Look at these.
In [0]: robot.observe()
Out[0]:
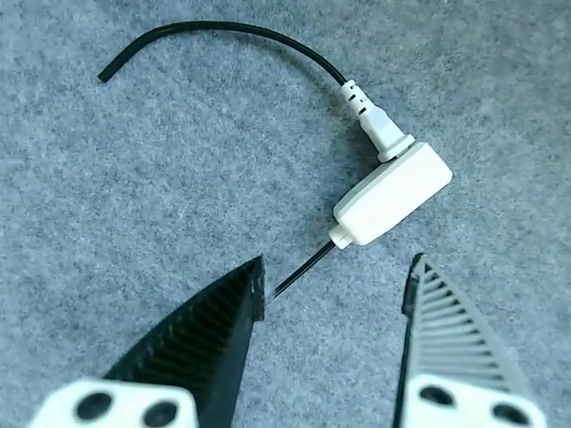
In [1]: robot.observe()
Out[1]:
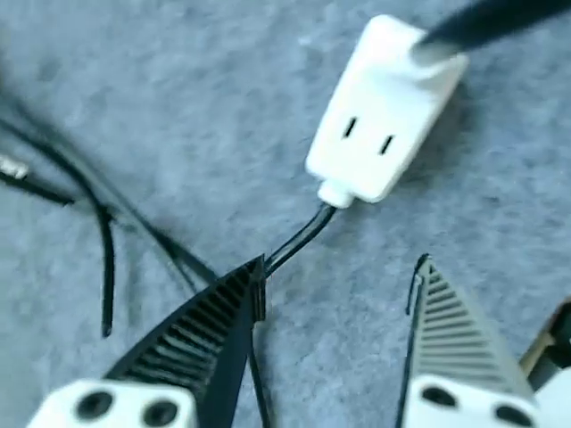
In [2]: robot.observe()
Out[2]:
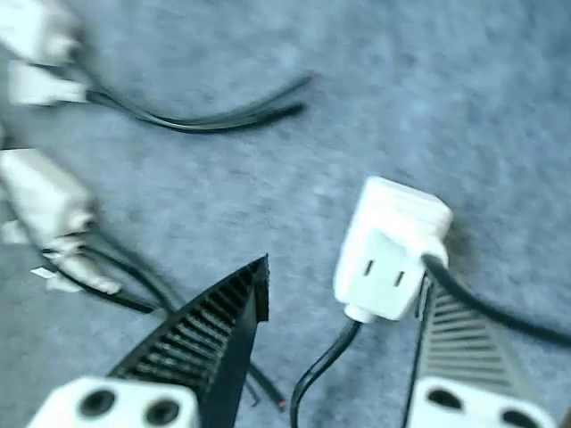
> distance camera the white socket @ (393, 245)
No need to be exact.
0.15 metres
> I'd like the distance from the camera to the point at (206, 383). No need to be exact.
0.08 metres
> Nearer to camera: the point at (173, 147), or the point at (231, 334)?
The point at (231, 334)
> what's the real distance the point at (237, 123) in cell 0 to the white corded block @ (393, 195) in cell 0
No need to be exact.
0.08 metres
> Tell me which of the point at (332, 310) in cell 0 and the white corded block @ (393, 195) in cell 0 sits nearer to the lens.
The white corded block @ (393, 195) in cell 0
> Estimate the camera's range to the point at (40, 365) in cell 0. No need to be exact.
0.21 metres
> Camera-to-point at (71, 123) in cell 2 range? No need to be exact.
0.22 metres
